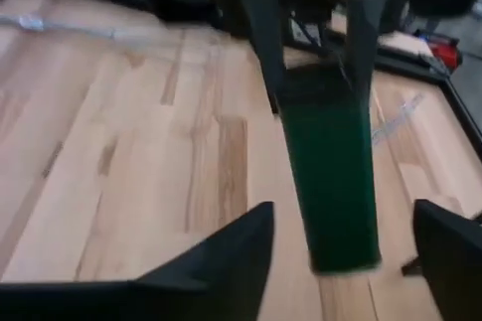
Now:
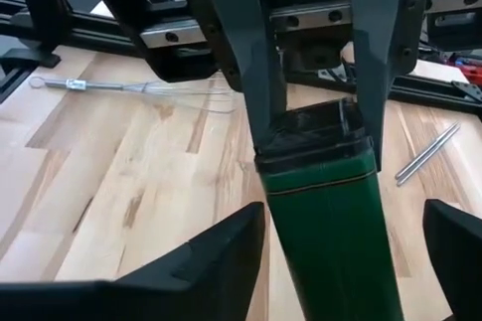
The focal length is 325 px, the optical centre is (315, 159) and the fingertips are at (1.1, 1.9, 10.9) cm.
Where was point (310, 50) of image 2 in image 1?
[306, 10]
